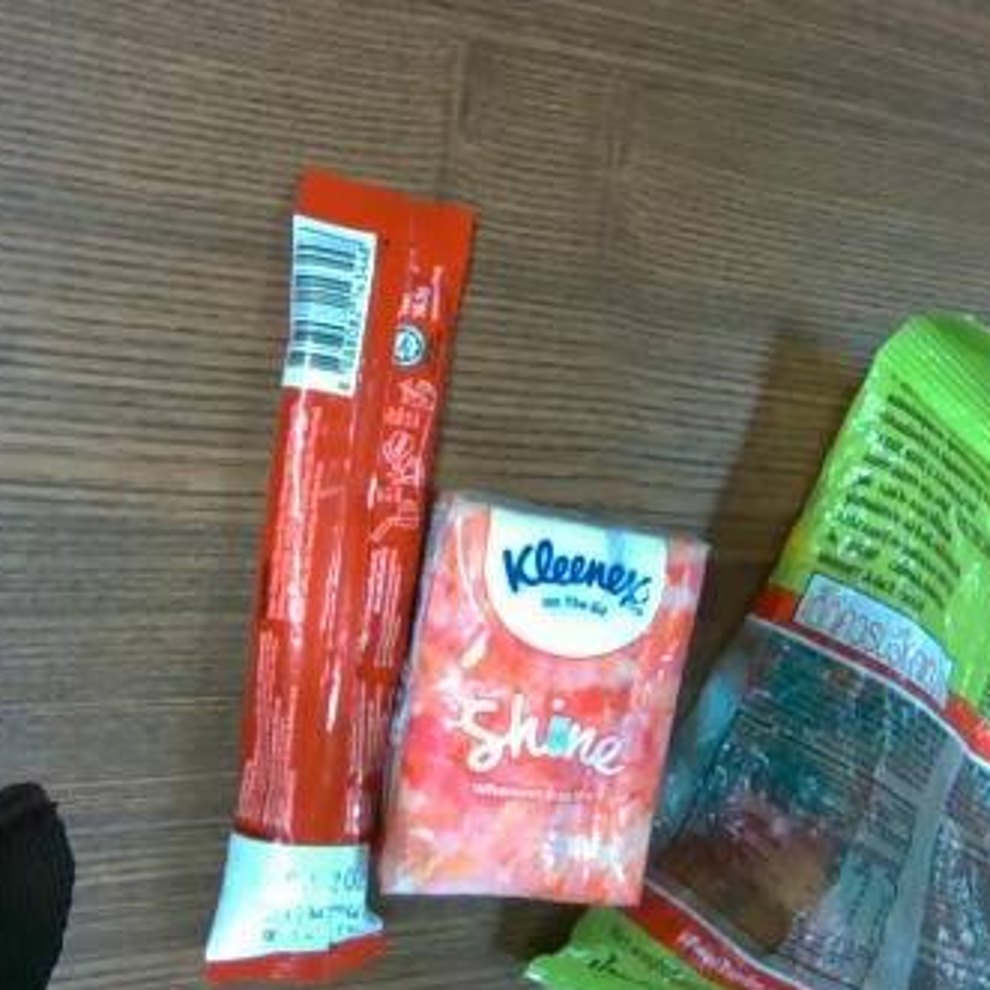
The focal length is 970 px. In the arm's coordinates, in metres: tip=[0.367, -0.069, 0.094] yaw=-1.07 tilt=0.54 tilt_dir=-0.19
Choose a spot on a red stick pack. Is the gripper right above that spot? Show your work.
Red stick pack: at (384, 246)
Where the gripper would land: (372, 645)
Error right in the image: about 0.003 m
Error up in the image: about 0.077 m
Image right, in the arm's axes = (cos(yaw), sin(yaw)) = (cos(-1.07), sin(-1.07)) = (0.480, -0.877)
Image up, in the arm's axes = (-sin(yaw), cos(yaw)) = (0.877, 0.480)
Move = error right * image right + error up * image up = 0.003 * (0.480, -0.877) + 0.077 * (0.877, 0.480) = (0.069, 0.034) m
New position = tip + move = (0.367, -0.069) + (0.069, 0.034) = (0.436, -0.035) m
Length of the move = sqrt(0.069^2 + 0.034^2) = 0.077 m
Lined up (within 0.02 m)? 0.077 >= 0.02, so no
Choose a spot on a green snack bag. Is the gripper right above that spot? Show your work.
Green snack bag: at (943, 671)
Where the gripper would land: (372, 645)
Error right in the image: about 0.129 m
Error up in the image: about -0.012 m
Image right, in the arm's axes = (cos(yaw), sin(yaw)) = (cos(-1.07), sin(-1.07)) = (0.480, -0.877)
Image up, in the arm's axes = (-sin(yaw), cos(yaw)) = (0.877, 0.480)
Move = error right * image right + error up * image up = 0.129 * (0.480, -0.877) + (-0.012) * (0.877, 0.480) = (0.051, -0.119) m
New position = tip + move = (0.367, -0.069) + (0.051, -0.119) = (0.418, -0.188) m
Length of the move = sqrt(0.051^2 + (-0.119)^2) = 0.129 m
Lined up (within 0.02 m)? 0.129 >= 0.02, so no
